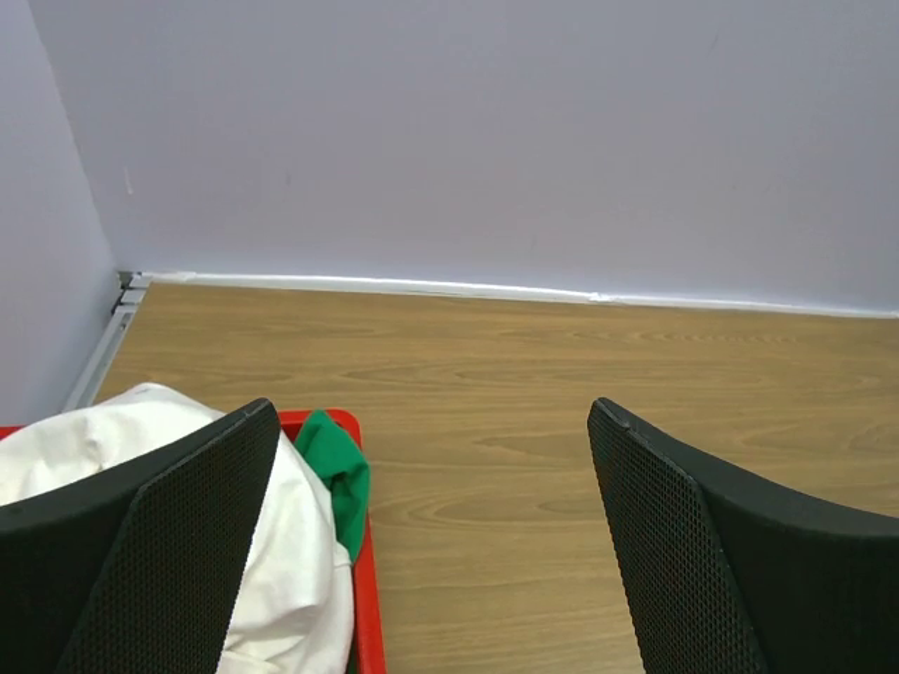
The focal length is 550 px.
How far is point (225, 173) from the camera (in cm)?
60.5
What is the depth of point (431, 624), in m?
0.405
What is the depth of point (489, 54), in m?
0.549
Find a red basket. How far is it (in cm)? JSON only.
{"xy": [370, 639], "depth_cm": 32.0}
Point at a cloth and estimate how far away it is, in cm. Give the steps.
Position in the image: (326, 445)
Edge pixels: (312, 413), (364, 528)
Apparent size = sqrt((364 - 312)^2 + (528 - 413)^2) = 126 px
Real size ≈ 8.4 cm
Distance from the camera = focal length * real size / apparent size = 550 * 8.4 / 126 = 36.7 cm
